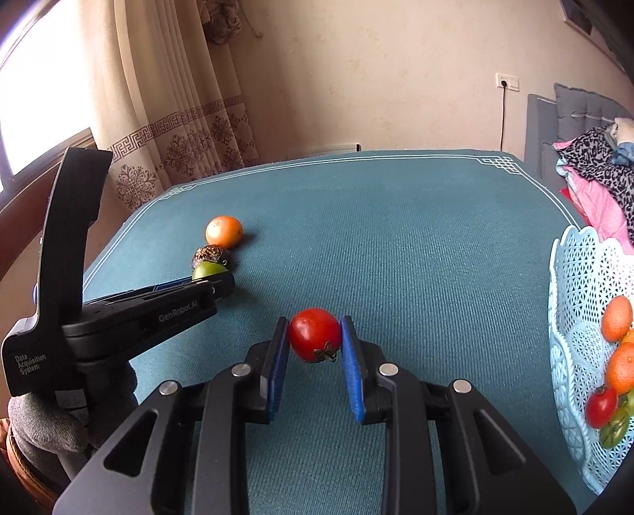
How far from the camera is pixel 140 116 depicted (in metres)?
0.462

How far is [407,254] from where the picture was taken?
205mm

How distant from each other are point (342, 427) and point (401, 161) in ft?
1.228

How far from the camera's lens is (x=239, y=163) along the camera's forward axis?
101.5 cm

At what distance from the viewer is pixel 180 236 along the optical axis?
0.981ft

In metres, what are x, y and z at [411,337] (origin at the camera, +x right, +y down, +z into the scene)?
(0.065, 0.051, 0.149)

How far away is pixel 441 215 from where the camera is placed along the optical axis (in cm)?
23.4

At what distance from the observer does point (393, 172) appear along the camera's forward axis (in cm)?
32.6

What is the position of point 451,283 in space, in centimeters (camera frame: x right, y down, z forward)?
(10.9, 1.7, 17.2)

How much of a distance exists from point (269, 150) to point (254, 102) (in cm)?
31.4

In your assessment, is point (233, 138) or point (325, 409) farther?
point (233, 138)

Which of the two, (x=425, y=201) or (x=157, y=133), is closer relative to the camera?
(x=425, y=201)

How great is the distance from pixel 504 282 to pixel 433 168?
8.98 inches

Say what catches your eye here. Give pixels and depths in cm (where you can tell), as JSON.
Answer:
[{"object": "red tomato", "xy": [314, 334], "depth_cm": 10.8}, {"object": "pale blue lattice basket", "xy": [570, 317]}, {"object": "green tomato", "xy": [209, 270]}]

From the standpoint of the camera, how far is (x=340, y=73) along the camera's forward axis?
974 millimetres

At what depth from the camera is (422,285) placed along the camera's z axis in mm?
178

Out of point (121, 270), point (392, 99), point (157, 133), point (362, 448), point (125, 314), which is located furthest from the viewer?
point (392, 99)

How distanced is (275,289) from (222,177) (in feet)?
1.173
